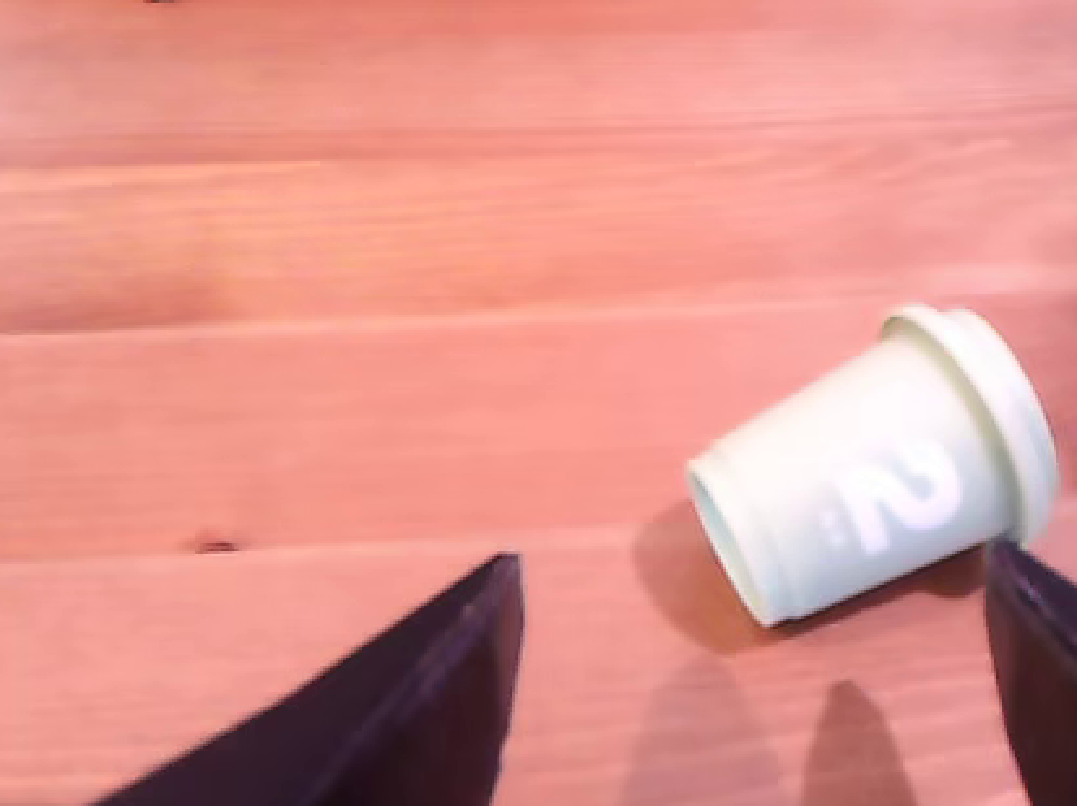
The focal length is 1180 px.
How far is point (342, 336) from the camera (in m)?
0.203
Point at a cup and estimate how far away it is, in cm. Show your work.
Position in the image: (911, 458)
Endpoints: (698, 513), (1039, 400)
Apparent size = sqrt((1039 - 698)^2 + (513 - 400)^2) = 359 px
Physical size ≈ 4.8 cm
Distance = focal length * physical size / apparent size = 1180 * 4.8 / 359 = 15.8 cm
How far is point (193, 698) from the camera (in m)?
0.156
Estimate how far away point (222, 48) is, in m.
0.268
